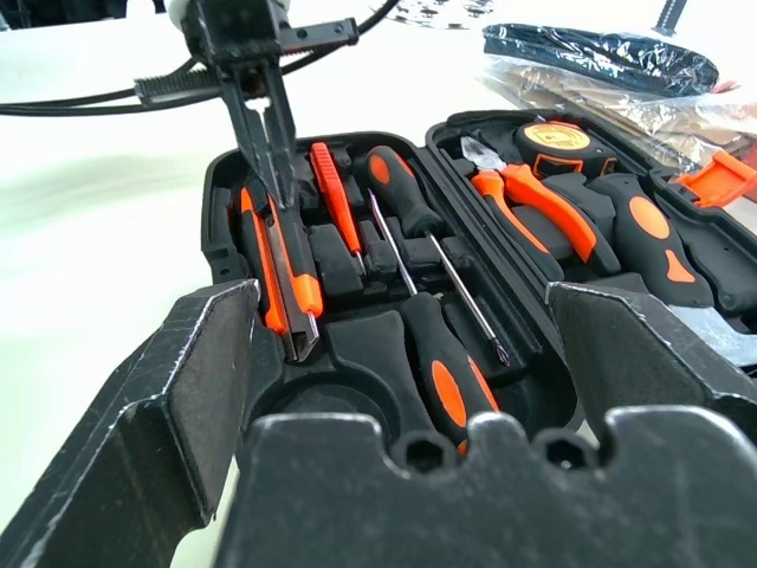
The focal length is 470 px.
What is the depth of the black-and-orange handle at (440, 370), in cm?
20.3
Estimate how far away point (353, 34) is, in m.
0.244
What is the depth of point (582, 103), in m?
0.392
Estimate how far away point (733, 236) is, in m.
0.259
